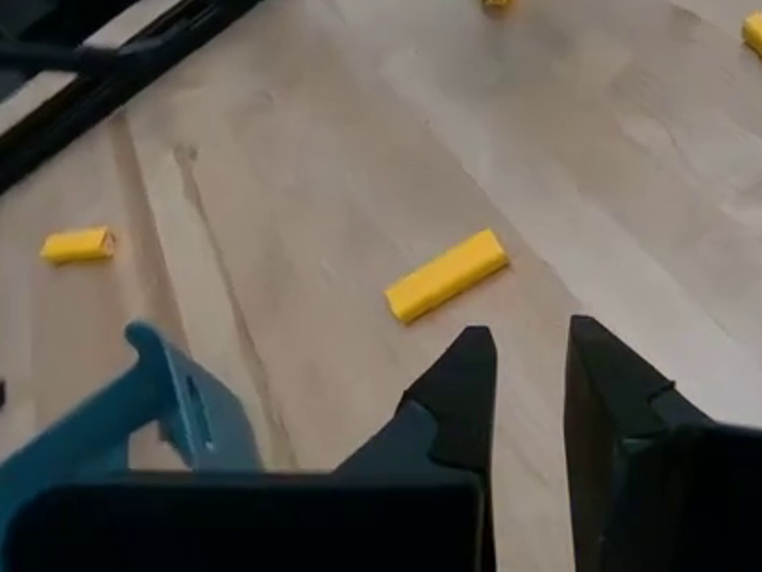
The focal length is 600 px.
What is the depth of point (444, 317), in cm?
36.1
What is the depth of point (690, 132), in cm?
36.0
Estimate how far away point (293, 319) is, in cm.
40.4
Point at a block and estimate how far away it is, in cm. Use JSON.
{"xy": [472, 260], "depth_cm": 35.6}
